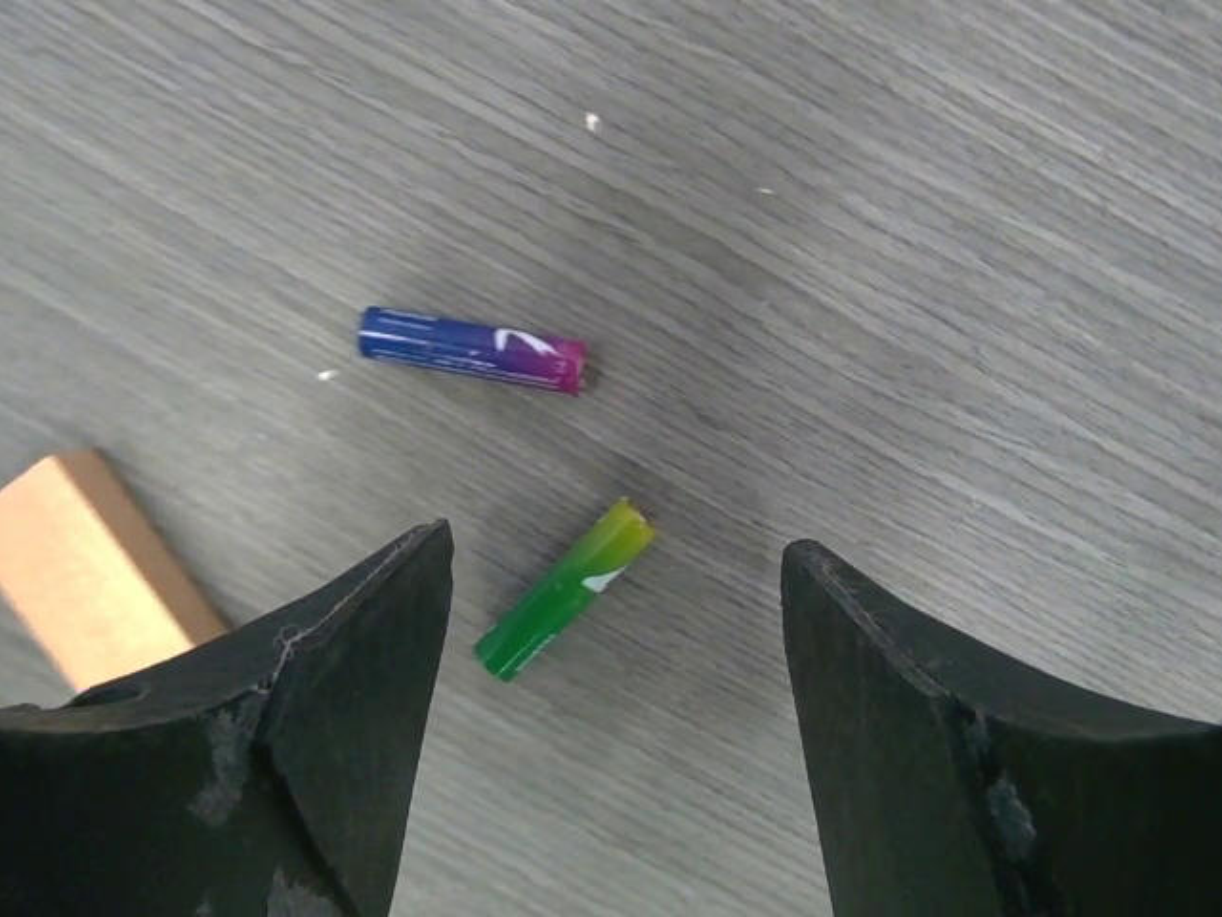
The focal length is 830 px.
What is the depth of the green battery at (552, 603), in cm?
16.4
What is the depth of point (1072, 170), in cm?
16.0
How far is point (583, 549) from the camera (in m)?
0.161
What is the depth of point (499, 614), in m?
0.170
